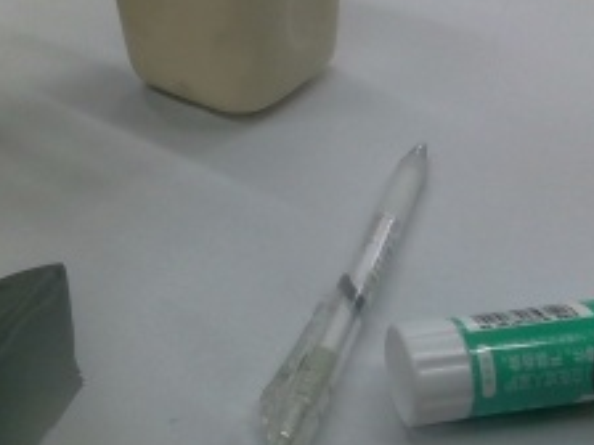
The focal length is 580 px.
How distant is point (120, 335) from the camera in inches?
6.54

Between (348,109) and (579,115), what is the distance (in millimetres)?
102

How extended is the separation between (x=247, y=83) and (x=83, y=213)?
84 mm

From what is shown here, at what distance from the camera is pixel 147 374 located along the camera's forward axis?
15.6 centimetres

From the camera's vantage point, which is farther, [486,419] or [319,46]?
[319,46]

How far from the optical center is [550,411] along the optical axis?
14.8 cm

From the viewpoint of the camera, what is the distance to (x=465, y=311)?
174mm

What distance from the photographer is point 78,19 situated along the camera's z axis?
1.114ft

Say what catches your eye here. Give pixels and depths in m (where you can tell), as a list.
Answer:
- cup [234, 11]: 0.218 m
- green-and-white glue stick [497, 358]: 0.133 m
- clear pen [359, 276]

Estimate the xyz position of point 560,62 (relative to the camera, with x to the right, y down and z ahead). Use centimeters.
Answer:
(13.3, -8.1, 29.7)

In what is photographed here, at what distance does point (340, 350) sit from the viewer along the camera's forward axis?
158mm

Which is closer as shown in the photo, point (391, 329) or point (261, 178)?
point (391, 329)

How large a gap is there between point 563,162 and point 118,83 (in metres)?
0.203

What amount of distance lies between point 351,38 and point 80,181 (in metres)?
0.171

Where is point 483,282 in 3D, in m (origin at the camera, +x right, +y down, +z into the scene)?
(0.059, 0.019, 0.183)

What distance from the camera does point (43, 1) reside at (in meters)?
0.364

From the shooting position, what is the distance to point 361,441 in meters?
0.142

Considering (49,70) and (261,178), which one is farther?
(49,70)
